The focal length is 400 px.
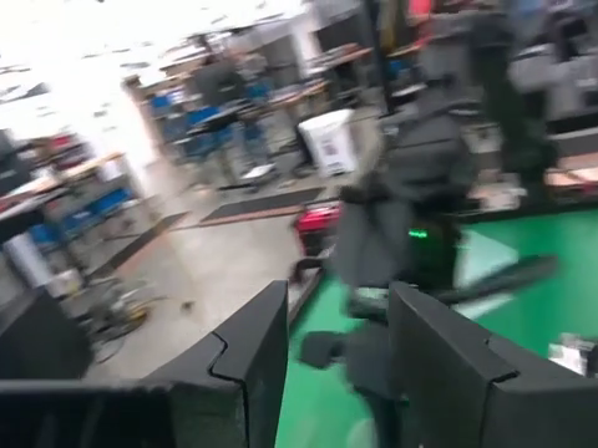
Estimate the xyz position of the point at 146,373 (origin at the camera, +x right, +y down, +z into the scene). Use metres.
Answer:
(-0.861, 0.848, 2.268)

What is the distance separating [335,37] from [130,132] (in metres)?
3.05

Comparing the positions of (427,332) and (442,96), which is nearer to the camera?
(427,332)

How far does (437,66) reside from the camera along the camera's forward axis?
0.39 meters

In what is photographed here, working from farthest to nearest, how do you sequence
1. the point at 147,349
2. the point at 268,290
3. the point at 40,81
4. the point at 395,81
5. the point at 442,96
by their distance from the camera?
the point at 40,81
the point at 147,349
the point at 395,81
the point at 442,96
the point at 268,290

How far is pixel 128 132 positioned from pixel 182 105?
76.0 centimetres

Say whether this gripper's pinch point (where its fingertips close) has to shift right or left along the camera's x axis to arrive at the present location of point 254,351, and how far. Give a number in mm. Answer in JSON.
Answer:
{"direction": "left", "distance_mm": 18}

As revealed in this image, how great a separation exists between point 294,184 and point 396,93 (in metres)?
3.32

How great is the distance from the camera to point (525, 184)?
2.321ft

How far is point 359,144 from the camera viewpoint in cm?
454.8

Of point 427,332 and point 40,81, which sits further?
point 40,81

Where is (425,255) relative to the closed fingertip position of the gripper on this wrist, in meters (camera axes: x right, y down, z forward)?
(0.078, 0.002, 0.174)

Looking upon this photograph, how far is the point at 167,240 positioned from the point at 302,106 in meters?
2.41

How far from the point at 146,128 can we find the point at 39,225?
2.31 metres

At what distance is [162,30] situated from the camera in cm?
522.8

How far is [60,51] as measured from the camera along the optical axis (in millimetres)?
4563

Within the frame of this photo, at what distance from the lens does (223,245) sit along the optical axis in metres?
3.64

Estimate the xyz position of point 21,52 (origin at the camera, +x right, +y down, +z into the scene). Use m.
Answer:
(-2.969, -1.835, 4.322)

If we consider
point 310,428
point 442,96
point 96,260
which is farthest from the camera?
point 96,260

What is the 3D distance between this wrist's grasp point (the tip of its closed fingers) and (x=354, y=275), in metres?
0.16

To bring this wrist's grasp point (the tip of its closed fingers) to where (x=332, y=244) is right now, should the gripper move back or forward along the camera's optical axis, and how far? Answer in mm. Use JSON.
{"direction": "forward", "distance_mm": 166}

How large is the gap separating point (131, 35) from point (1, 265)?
3.33m

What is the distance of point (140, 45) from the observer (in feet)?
16.76

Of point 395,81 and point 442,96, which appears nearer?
point 442,96

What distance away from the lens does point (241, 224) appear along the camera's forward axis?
4.02m

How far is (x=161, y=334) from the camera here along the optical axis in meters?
2.62

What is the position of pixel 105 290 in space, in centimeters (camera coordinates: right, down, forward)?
(-161.7, 55.7, 336.6)
